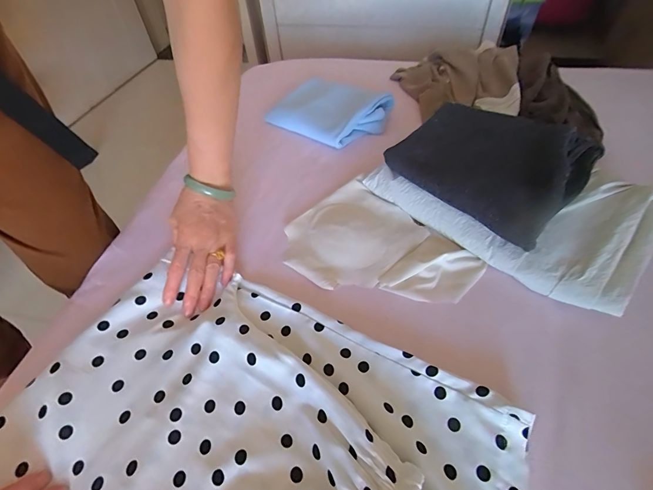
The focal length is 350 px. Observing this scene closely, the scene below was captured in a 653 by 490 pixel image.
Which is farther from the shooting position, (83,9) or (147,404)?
(83,9)

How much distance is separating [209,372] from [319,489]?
0.154 metres

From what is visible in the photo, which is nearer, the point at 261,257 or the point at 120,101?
the point at 261,257

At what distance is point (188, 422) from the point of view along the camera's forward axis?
0.338m

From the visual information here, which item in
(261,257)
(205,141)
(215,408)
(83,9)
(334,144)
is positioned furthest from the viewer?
(83,9)

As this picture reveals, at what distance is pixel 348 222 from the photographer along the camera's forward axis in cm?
48.6

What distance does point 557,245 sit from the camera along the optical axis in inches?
15.96

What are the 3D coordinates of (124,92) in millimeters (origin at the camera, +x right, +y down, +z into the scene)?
(-1054, -794, 1826)

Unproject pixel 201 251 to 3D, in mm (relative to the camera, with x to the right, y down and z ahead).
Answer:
(-155, 8, 435)

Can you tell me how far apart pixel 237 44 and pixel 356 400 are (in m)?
0.362

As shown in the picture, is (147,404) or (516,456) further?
(147,404)

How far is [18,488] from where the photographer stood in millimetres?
303

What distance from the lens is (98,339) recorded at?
1.277ft

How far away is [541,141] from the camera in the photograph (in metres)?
0.443

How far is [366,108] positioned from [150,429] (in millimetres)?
556

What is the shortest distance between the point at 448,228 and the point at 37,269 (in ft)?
1.846

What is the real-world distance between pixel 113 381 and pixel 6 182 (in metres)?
0.265

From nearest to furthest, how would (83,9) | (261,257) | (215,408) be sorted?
(215,408) → (261,257) → (83,9)

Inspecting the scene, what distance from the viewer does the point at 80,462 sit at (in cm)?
32.8

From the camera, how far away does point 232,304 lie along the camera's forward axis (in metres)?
0.417

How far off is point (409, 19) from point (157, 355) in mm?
1169

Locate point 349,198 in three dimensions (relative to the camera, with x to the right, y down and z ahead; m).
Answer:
(0.034, -0.069, 0.518)

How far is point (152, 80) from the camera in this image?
1.889m
